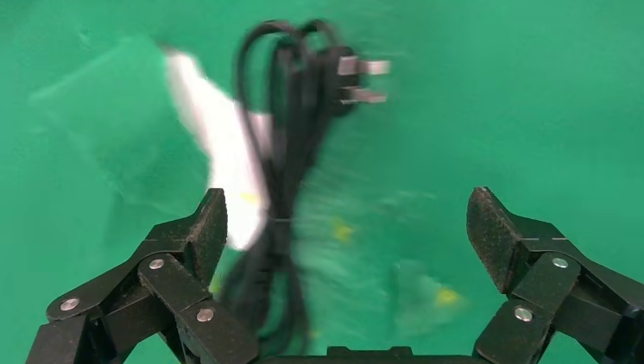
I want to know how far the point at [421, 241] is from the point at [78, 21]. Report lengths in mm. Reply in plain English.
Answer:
Straight-line distance, the point at [421, 241] to the point at [78, 21]: 264 millimetres.
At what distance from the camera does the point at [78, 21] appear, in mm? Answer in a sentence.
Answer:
The camera sees the point at [78, 21] at a depth of 250 millimetres.
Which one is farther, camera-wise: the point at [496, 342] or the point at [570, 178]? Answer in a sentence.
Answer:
Of the point at [496, 342] and the point at [570, 178], the one farther from the camera is the point at [570, 178].
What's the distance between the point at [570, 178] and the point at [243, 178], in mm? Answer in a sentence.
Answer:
The straight-line distance between the point at [570, 178] and the point at [243, 178] is 180 millimetres.
